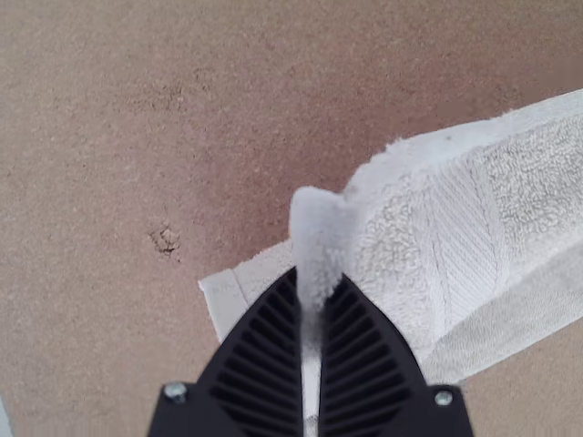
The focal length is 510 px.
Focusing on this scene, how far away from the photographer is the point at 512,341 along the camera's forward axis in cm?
24.2

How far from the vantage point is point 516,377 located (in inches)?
10.55

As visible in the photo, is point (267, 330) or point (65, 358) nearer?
point (267, 330)

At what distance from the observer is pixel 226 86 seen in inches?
9.14

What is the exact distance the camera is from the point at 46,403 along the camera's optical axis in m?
0.22

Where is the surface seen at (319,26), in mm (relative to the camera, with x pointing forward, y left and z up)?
(239, -3, 103)

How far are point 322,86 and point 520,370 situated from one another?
7.83 inches

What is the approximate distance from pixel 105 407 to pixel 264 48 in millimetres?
201

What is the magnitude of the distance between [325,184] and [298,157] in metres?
0.02

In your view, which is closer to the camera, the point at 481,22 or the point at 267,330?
the point at 267,330

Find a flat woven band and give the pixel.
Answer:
(459, 237)

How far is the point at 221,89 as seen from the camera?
232 mm

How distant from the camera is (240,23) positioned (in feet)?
0.76

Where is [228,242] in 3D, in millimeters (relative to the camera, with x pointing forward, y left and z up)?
(234, 40, -7)

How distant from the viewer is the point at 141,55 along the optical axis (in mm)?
224

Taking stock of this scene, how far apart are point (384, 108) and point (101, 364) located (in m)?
0.19

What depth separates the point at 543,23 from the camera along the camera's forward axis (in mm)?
264
